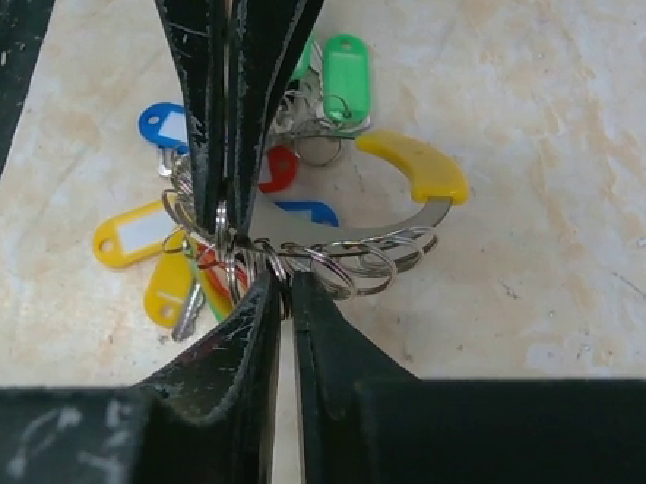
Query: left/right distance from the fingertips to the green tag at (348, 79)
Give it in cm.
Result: 2.5 cm to the right
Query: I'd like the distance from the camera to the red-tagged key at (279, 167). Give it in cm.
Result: 25.9 cm
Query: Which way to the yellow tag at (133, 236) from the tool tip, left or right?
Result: Left
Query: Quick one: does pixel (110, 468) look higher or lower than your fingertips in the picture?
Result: Lower
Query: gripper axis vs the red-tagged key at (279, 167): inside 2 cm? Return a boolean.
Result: False
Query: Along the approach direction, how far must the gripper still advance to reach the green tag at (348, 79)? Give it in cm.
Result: 14.2 cm
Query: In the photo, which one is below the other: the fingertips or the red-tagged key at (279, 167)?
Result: The fingertips
